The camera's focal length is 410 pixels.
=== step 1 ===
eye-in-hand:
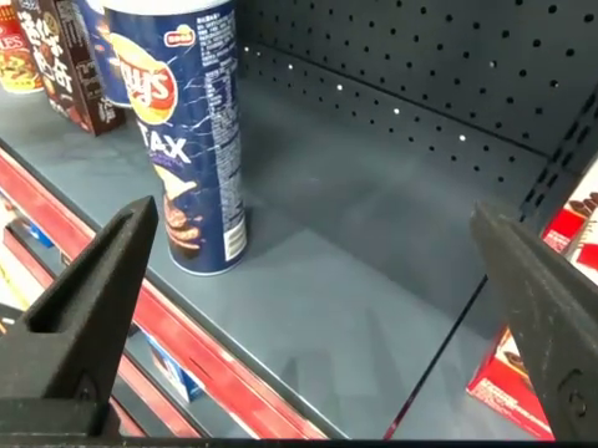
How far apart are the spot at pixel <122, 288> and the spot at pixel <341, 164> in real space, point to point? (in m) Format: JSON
{"result_m": 0.362}
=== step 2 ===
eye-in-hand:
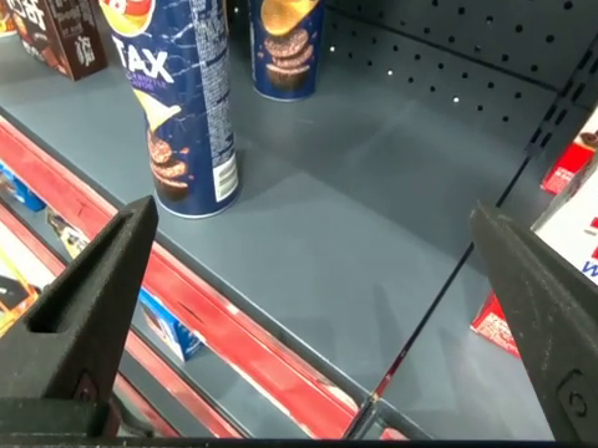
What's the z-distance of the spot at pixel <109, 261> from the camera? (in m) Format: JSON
{"result_m": 0.089}
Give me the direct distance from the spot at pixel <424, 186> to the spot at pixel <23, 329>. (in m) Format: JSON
{"result_m": 0.319}
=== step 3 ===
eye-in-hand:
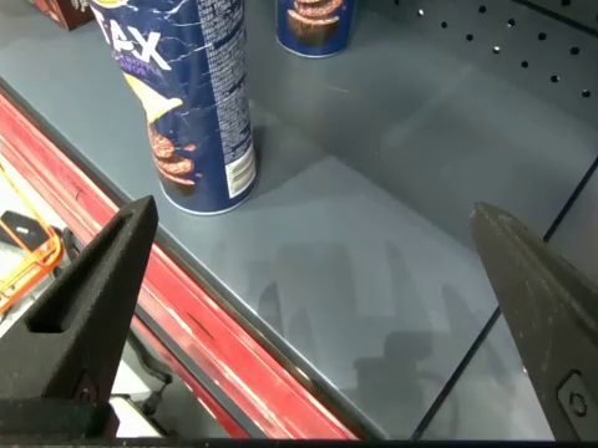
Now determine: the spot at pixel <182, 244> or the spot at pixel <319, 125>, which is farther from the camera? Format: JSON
{"result": "spot at pixel <319, 125>"}
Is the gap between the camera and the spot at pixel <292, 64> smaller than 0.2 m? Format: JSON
{"result": false}
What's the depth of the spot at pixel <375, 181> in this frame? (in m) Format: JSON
{"result_m": 0.284}
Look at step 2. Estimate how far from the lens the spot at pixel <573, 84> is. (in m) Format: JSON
{"result_m": 0.340}
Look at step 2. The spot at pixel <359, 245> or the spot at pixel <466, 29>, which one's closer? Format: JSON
{"result": "spot at pixel <359, 245>"}
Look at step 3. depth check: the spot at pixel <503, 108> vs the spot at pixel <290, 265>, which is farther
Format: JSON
{"result": "spot at pixel <503, 108>"}
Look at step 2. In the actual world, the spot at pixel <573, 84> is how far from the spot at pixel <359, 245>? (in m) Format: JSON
{"result_m": 0.228}
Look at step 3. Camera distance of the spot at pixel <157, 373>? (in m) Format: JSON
{"result_m": 1.014}
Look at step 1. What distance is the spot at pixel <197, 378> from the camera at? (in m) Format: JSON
{"result_m": 0.309}
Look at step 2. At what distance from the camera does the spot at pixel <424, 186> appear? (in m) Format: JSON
{"result_m": 0.346}
